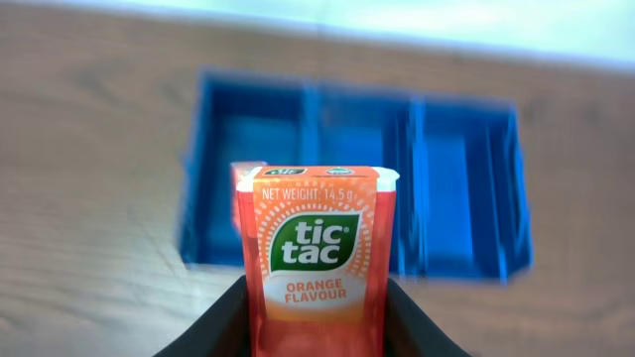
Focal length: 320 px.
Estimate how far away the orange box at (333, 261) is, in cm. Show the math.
Real size ≈ 3.4 cm
Endpoints: (245, 261), (388, 261)
Size in pixels = 388 - 245 = 143 px
Distance = focal length · real size / size in pixels = 320 · 3.4 / 143 = 7.6 cm
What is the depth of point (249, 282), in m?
0.08
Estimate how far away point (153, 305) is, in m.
0.31
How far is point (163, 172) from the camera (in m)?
0.34
